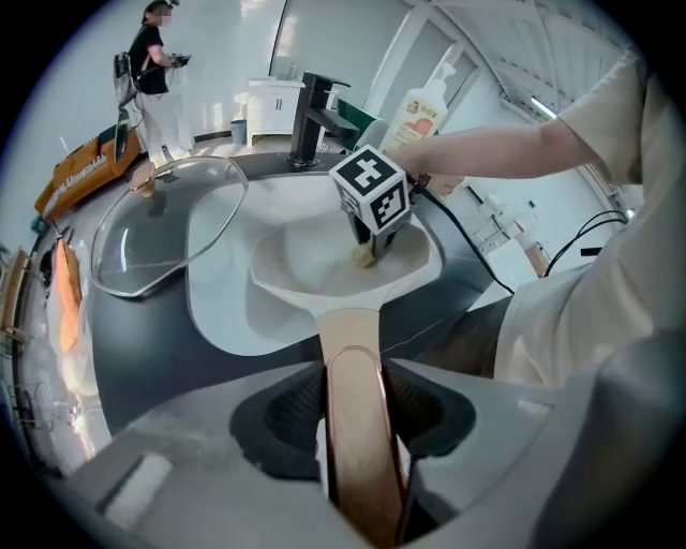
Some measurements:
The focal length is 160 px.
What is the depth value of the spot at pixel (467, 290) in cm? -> 27.7
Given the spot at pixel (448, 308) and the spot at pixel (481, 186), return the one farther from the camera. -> spot at pixel (481, 186)
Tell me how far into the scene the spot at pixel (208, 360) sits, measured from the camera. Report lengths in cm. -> 12.4
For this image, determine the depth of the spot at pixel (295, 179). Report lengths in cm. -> 28.7
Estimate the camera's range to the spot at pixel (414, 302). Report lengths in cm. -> 22.9
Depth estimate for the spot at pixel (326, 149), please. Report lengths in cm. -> 151.5
